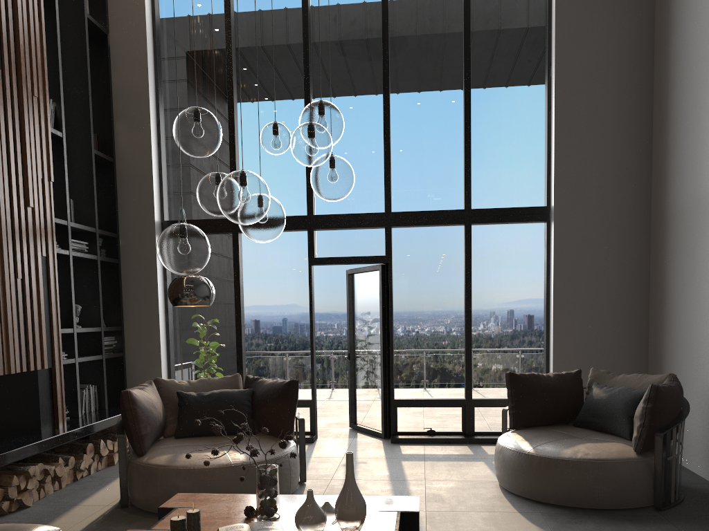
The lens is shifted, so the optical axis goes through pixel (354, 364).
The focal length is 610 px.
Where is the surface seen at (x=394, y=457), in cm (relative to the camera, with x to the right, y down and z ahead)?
(39, 92, 599)

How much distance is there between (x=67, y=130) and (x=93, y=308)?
1.84m

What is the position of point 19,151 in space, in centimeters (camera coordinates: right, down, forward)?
(-267, -170, 484)

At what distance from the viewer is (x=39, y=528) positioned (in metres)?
3.02

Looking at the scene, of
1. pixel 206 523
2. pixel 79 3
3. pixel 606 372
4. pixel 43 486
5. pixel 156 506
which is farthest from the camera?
pixel 79 3

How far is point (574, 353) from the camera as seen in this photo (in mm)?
6326

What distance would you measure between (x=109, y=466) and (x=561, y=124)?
5636 mm

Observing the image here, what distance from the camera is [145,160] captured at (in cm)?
666

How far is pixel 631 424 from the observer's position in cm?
464

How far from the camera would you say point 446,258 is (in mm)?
6651

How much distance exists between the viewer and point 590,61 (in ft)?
19.9

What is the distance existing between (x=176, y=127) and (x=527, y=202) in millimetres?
4546

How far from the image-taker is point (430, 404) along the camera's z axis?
6695mm

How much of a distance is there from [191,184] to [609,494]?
17.7 ft

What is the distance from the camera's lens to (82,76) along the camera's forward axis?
6.16 m

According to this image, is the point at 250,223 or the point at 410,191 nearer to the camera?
the point at 250,223

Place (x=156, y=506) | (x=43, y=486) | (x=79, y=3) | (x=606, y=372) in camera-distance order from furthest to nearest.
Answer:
1. (x=79, y=3)
2. (x=606, y=372)
3. (x=43, y=486)
4. (x=156, y=506)

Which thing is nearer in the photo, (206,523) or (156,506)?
(206,523)

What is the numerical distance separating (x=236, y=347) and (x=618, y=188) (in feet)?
14.4

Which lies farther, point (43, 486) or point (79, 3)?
point (79, 3)

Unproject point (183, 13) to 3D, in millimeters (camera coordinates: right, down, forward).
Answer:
(-1900, -3907, 6745)

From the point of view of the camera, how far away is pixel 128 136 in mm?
6655

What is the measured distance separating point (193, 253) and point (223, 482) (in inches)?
81.6
